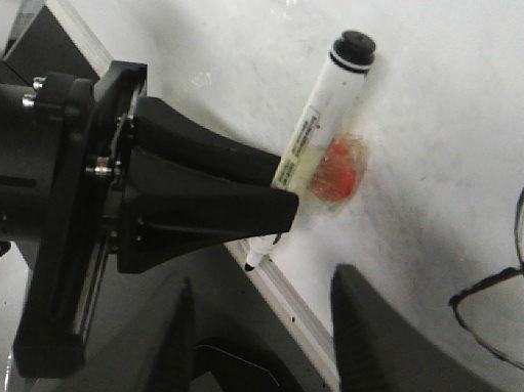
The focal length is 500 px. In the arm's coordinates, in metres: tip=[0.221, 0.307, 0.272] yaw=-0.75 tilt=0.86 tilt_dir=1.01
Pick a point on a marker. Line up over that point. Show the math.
Marker: pixel (350, 59)
Going straight down, the gripper lands at: (328, 371)
Offset right in the picture: about 0.029 m
Offset up in the picture: about 0.093 m
Picture right, in the arm's axes = (cos(yaw), sin(yaw)) = (cos(-0.75), sin(-0.75)) = (0.732, -0.682)
Picture up, in the arm's axes = (-sin(yaw), cos(yaw)) = (0.682, 0.732)
Move = offset right * picture right + offset up * picture up = 0.029 * (0.732, -0.682) + 0.093 * (0.682, 0.732) = (0.085, 0.048) m
New position = tip + move = (0.221, 0.307) + (0.085, 0.048) = (0.306, 0.355) m
Length of the move = sqrt(0.085^2 + 0.048^2) = 0.098 m
Lined up before moving (within 0.02 m)? 0.098 >= 0.02, so no
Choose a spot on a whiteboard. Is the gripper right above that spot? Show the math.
Whiteboard: pixel (466, 113)
Going straight down, the gripper lands at: (328, 371)
Offset right in the picture: about 0.067 m
Offset up in the picture: about 0.072 m
Picture right, in the arm's axes = (cos(yaw), sin(yaw)) = (cos(-0.75), sin(-0.75)) = (0.732, -0.682)
Picture up, in the arm's axes = (-sin(yaw), cos(yaw)) = (0.682, 0.732)
Move = offset right * picture right + offset up * picture up = 0.067 * (0.732, -0.682) + 0.072 * (0.682, 0.732) = (0.098, 0.007) m
New position = tip + move = (0.221, 0.307) + (0.098, 0.007) = (0.319, 0.314) m
Length of the move = sqrt(0.098^2 + 0.007^2) = 0.098 m
Lined up (within 0.02 m)? 0.098 >= 0.02, so no
